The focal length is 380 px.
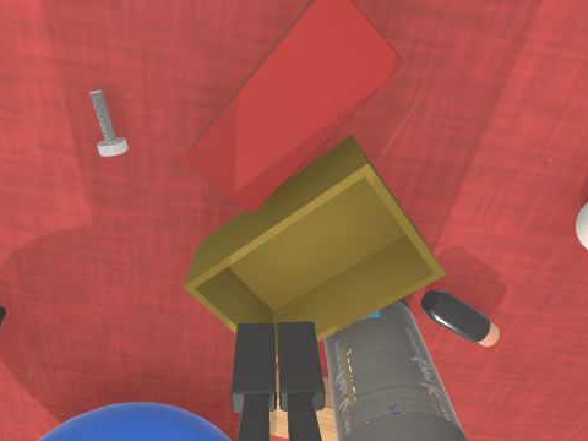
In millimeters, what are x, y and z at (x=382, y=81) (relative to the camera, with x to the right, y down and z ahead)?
(36, -58, 159)

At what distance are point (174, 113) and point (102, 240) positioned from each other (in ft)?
0.313

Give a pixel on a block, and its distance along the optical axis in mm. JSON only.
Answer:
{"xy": [293, 101], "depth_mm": 161}

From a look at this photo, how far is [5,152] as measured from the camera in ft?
0.639

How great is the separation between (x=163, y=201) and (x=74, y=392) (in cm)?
20.0

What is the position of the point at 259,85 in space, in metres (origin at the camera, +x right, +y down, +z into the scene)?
(-0.015, -0.057, 0.157)

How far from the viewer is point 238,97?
159 millimetres

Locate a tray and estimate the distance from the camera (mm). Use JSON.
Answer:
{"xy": [315, 252], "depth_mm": 230}

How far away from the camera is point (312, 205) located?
0.557ft

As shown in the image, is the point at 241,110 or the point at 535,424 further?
the point at 535,424

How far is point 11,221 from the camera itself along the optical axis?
0.215m

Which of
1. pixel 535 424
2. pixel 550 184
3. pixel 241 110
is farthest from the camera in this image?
pixel 535 424

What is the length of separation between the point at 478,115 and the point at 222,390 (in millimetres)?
260

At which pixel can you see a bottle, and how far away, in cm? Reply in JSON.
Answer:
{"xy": [387, 381], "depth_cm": 17.9}

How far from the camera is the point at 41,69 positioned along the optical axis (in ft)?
0.576

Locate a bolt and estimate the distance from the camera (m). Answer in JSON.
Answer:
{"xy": [110, 137], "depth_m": 0.184}

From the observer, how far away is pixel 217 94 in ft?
0.608

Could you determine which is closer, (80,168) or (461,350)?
(80,168)

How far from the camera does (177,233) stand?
224 mm

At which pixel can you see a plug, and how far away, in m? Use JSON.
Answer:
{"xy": [459, 317], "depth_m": 0.237}

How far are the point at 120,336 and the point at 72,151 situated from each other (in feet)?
0.457

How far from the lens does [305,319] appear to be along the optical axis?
22.6 centimetres
